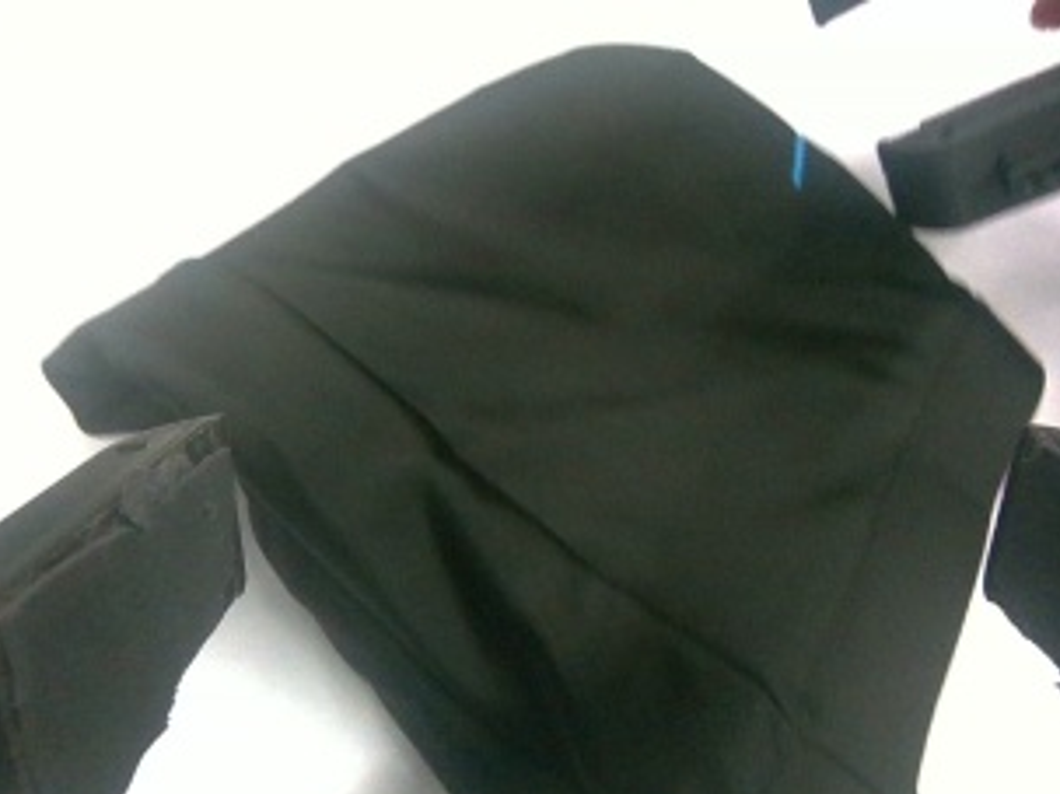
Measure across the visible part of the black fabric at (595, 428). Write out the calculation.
Physical size ≈ 20.4 cm
Edges: (341, 170), (917, 756)
Size in the image = √((917 − 341)² + (756 − 170)²) = 822 px
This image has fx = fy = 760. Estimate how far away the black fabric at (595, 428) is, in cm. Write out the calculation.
Distance from the camera = focal length × physical size / size in the image = 760 × 20.4 / 822 = 18.9 cm
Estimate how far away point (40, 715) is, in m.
0.056
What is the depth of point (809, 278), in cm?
23.2
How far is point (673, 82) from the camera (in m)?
0.256
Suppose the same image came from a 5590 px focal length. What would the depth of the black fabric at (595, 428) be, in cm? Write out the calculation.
Distance from the camera = focal length × physical size / size in the image = 5590 × 20.4 / 822 = 138.7 cm
